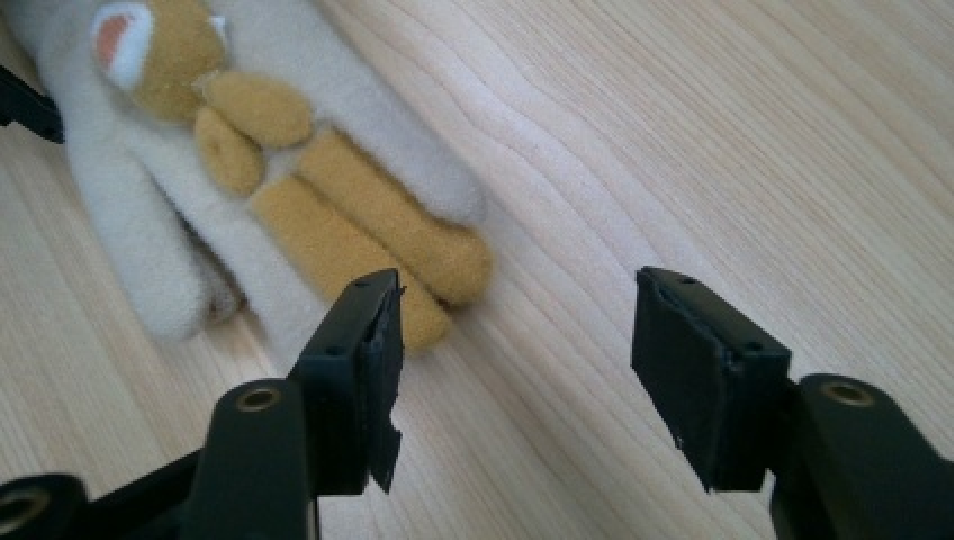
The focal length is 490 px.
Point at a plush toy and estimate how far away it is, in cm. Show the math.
Position in the image: (268, 181)
Endpoints: (77, 177), (471, 177)
Apparent span = 471 − 77 = 394 px
Actual span ≈ 12.8 cm
Depth = focal length × actual span ÷ apparent span = 490 × 12.8 ÷ 394 = 15.9 cm
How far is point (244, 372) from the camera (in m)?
0.156
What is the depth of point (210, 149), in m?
0.152
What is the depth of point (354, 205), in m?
0.153
